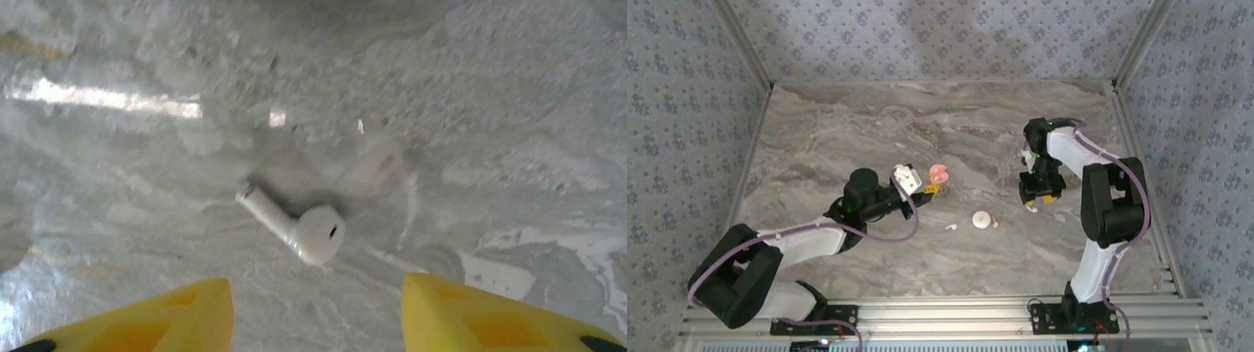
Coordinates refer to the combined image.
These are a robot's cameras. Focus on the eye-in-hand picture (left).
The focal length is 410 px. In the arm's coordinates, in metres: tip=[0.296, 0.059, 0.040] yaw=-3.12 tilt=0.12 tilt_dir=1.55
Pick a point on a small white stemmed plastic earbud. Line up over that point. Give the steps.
Small white stemmed plastic earbud: at (303, 229)
Where the gripper would land: (316, 220)
Error right in the image ≈ -0.004 m
Error up in the image ≈ -0.003 m
Image right, in the arm's axes = (cos(yaw), sin(yaw)) = (cos(-3.12), sin(-3.12)) = (-1.000, -0.022)
Image up, in the arm's axes = (-sin(yaw), cos(yaw)) = (0.022, -1.000)
Move = error right × image right + error up × image up = -0.004 × (-1.000, -0.022) + (-0.003) × (0.022, -1.000) = (0.004, 0.003) m
Target = tip + move = (0.296, 0.059) + (0.004, 0.003) = (0.300, 0.062) m
Distance to move = √(0.004² + 0.003²) = 0.005 m
Lined up already (within 0.02 m)? 0.005 < 0.02, so yes
